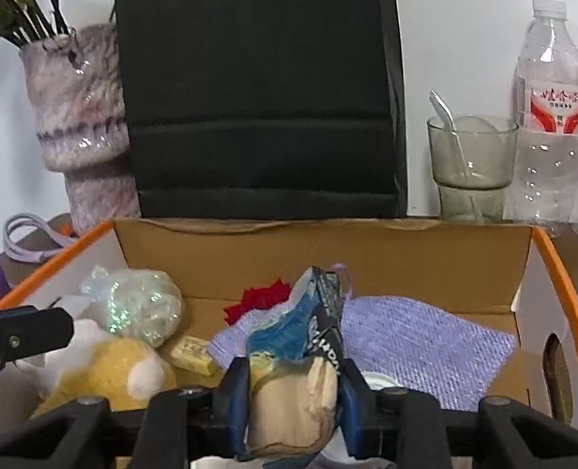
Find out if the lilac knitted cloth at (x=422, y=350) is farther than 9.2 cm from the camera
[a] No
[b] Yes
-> [b] Yes
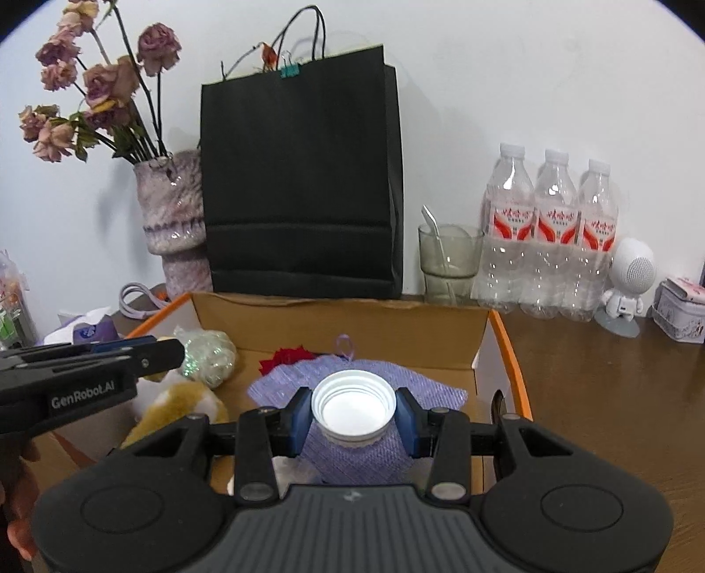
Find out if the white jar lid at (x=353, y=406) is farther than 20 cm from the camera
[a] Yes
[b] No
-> [b] No
